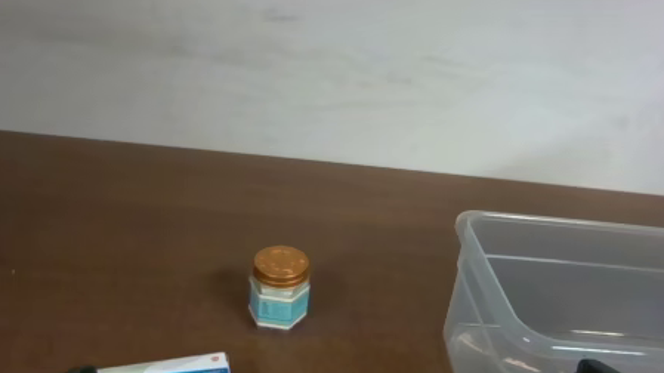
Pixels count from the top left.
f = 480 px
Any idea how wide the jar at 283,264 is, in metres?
Just about 0.041 metres.
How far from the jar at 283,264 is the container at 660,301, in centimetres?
Approximately 29.2 centimetres.
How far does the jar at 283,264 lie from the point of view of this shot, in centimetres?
That's 33.8 centimetres.
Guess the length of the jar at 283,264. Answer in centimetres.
Approximately 5.9 centimetres.
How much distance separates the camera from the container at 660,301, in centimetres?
It's roughly 37.0 centimetres from the lens.
